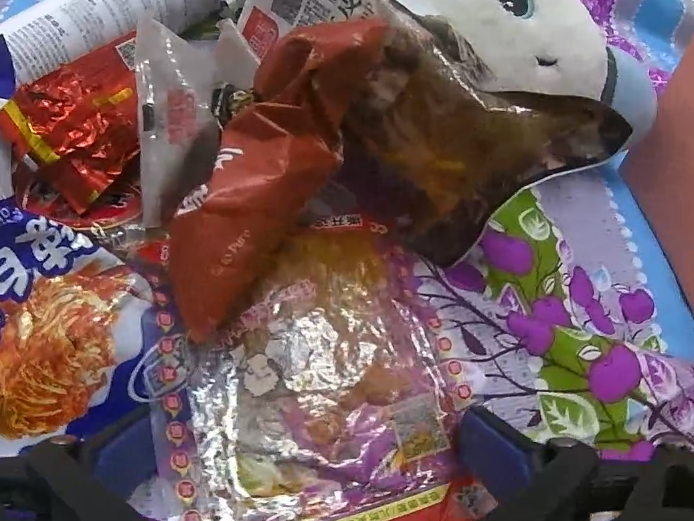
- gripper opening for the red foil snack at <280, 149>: 0.04m.
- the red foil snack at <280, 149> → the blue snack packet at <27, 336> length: 0.10m.
